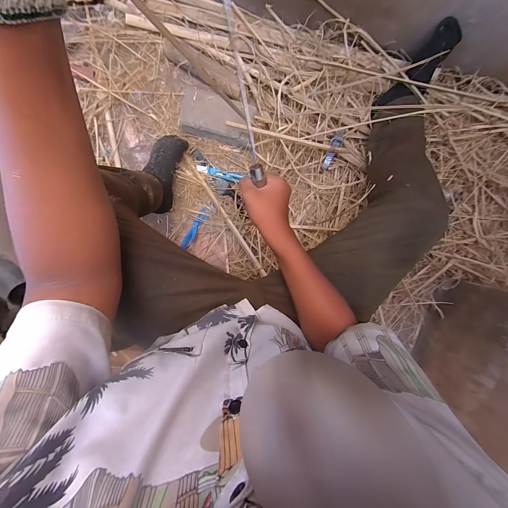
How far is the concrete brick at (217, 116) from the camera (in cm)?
64.9
